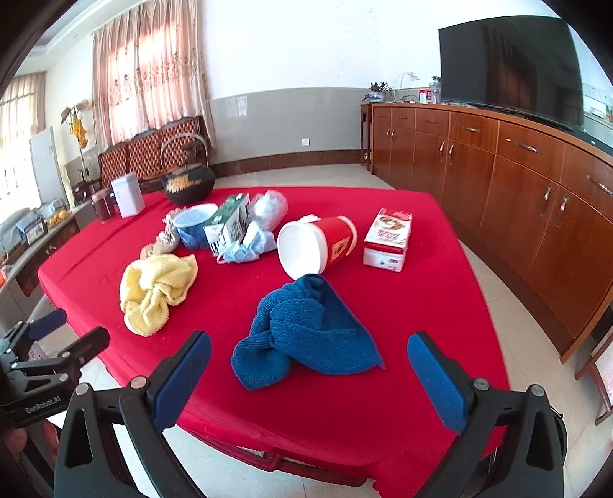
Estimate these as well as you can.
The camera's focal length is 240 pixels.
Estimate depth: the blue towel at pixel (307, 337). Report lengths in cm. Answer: approx. 17.2 centimetres
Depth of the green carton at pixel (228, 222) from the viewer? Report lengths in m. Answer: approx. 0.312 metres
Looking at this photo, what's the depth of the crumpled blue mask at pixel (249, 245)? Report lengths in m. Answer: approx. 0.302 metres
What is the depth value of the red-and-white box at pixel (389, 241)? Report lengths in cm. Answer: approx. 27.1 centimetres
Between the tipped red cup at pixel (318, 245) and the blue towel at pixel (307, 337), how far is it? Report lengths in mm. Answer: approx. 99 millimetres
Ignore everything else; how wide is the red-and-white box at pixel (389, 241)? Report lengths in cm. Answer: approx. 5.4 centimetres
